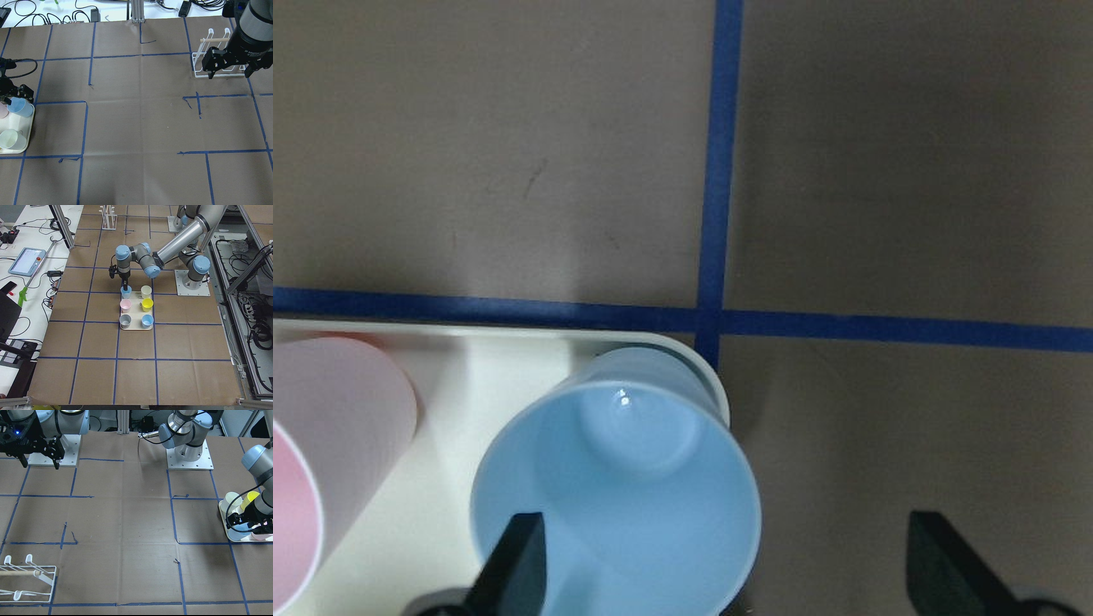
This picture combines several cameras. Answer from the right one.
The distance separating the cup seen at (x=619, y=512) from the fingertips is 2.8 inches.
